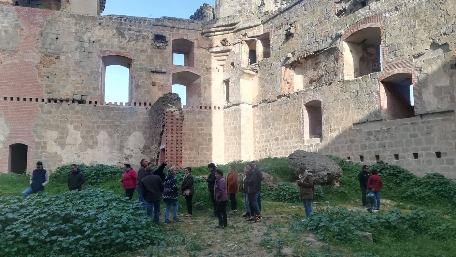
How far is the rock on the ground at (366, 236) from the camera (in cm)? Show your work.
Edge pixels: (358, 232), (373, 238)
Actual span ≈ 26.0 cm
Span in pixels = √((373 − 358)² + (238 − 232)²) = 16 px
Focal length ≈ 390 px
Distance from the camera = focal length × actual span ÷ span in pixels = 390 × 26.0 ÷ 16 = 633.8 cm
